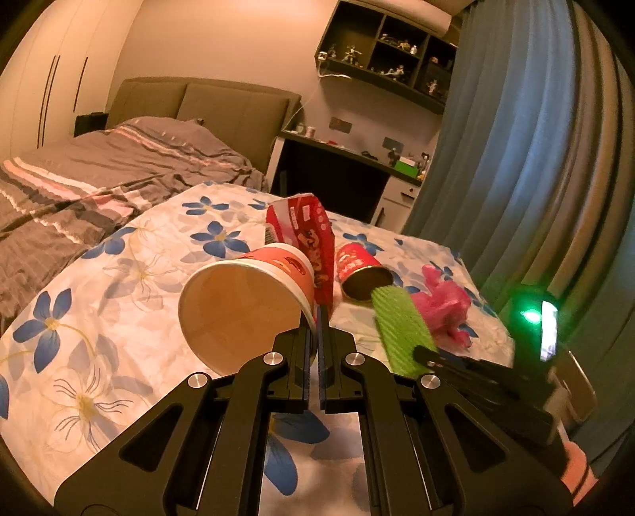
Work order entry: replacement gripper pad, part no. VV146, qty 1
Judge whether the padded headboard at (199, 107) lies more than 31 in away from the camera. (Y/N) Y.
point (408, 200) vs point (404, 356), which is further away Point (408, 200).
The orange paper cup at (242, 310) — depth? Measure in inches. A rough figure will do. Around 5 in.
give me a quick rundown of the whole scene It's a bedroom with a made-up bed against the back wall, a desk with a dark shelf unit above it, and long curtains on the right. In front, a black gripper points at a few disposable items on a flower-patterned cloth. A green light glows on the right side.
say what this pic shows A black gripper is reaching toward some cups and wrappers on a flower-print cloth in a bedroom.
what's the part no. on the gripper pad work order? The part no. is VV146.
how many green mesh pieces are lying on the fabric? There is one green mesh piece.
